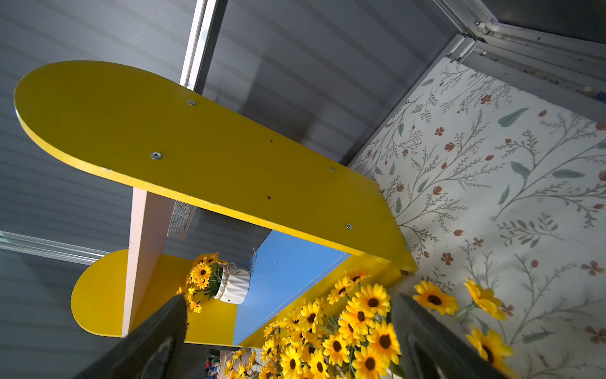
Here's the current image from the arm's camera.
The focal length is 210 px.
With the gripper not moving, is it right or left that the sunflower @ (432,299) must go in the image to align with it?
Left.
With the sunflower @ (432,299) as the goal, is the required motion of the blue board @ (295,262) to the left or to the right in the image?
Right.
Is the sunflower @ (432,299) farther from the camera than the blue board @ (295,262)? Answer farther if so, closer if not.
Closer.
